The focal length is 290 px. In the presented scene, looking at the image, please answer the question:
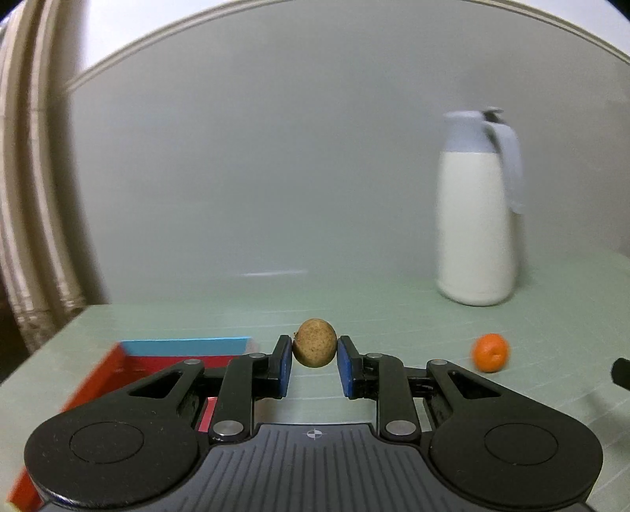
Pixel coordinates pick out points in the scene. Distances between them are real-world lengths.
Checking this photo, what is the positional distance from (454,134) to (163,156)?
467mm

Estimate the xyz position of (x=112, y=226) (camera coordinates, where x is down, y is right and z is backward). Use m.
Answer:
(-0.096, -0.419, -0.504)

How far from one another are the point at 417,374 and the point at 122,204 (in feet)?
1.967

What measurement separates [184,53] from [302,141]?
288 mm

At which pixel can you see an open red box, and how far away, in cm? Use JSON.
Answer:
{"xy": [158, 357], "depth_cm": 27.2}

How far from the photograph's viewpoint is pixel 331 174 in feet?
1.439

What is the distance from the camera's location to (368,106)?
15.54 inches

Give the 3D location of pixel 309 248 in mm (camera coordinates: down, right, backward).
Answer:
(-39, -8, -482)

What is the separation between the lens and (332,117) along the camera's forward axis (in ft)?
1.335

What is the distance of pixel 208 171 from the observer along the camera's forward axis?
0.453m

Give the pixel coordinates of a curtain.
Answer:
(32,197)

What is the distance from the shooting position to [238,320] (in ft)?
1.350

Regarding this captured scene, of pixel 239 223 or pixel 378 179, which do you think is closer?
pixel 378 179

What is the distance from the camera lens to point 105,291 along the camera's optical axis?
0.562m

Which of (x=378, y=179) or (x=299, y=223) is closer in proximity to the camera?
(x=378, y=179)

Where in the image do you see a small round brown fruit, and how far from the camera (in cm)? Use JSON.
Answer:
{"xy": [315, 343], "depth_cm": 14.0}

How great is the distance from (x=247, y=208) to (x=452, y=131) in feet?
1.096

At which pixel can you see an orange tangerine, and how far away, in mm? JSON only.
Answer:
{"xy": [490, 351], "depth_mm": 232}

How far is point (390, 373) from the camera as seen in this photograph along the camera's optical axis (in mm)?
90

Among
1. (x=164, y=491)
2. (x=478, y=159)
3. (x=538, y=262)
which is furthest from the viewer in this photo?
(x=538, y=262)

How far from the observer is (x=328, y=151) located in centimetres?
42.7
